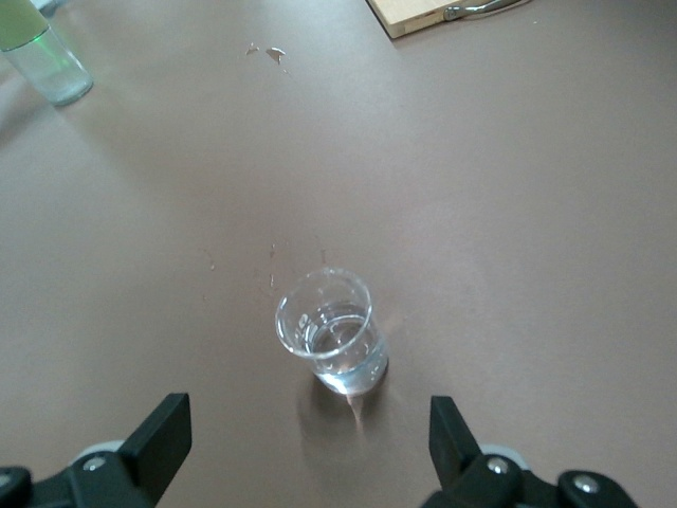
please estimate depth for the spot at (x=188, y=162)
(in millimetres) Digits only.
412
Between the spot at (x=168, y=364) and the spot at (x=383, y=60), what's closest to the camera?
spot at (x=168, y=364)
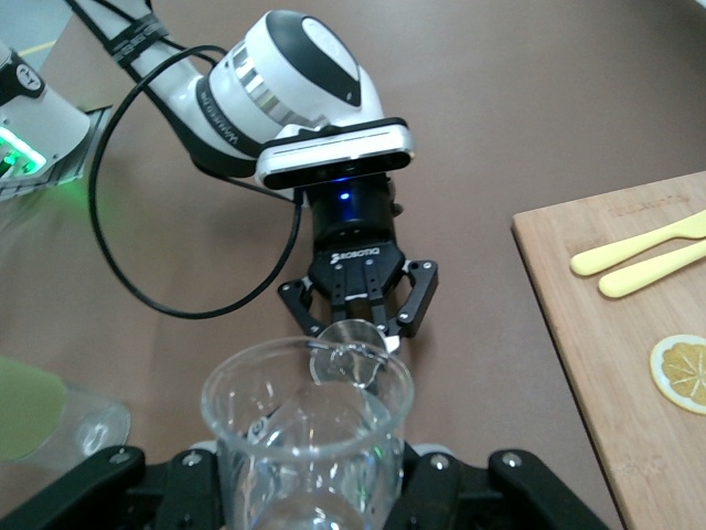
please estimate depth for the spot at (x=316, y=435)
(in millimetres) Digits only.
134
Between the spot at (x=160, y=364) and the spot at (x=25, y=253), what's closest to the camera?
spot at (x=160, y=364)
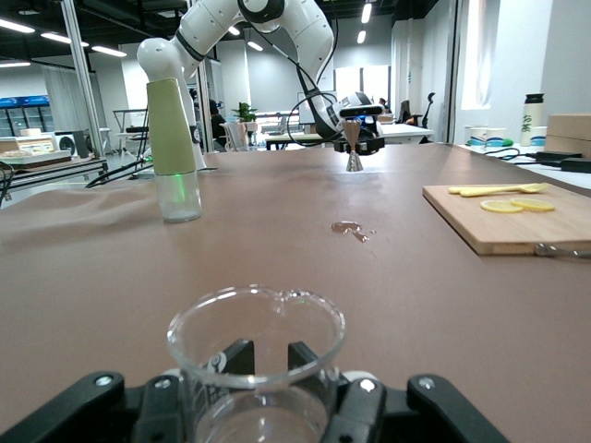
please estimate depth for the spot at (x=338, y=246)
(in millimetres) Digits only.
461
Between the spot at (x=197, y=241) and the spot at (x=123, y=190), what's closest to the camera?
spot at (x=197, y=241)
